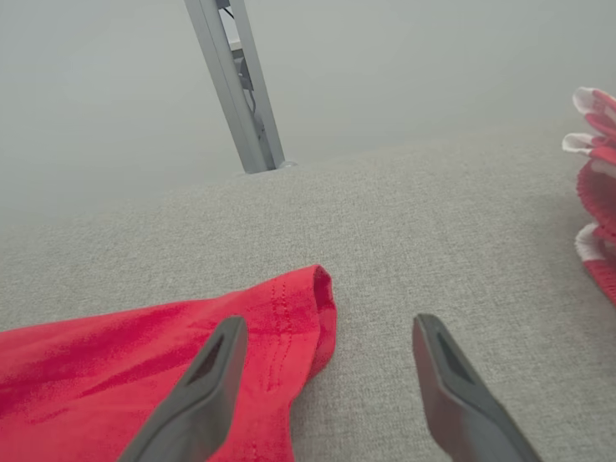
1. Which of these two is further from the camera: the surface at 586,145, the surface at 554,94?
the surface at 554,94
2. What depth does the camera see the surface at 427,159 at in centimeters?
~32.1 cm
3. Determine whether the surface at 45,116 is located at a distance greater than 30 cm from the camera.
yes
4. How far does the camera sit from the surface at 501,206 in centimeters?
~23.8 cm
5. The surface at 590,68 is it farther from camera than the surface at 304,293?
yes
